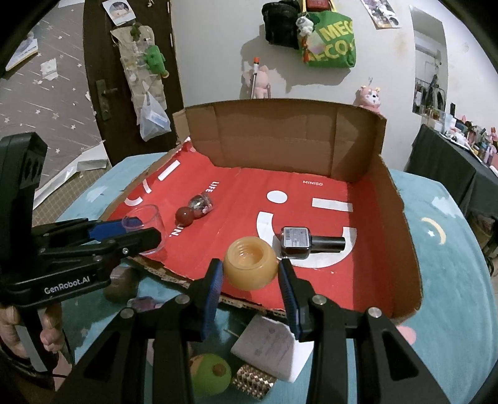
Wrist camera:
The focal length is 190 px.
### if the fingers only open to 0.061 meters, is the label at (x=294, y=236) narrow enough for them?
yes

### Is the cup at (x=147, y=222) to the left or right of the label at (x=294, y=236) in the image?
left

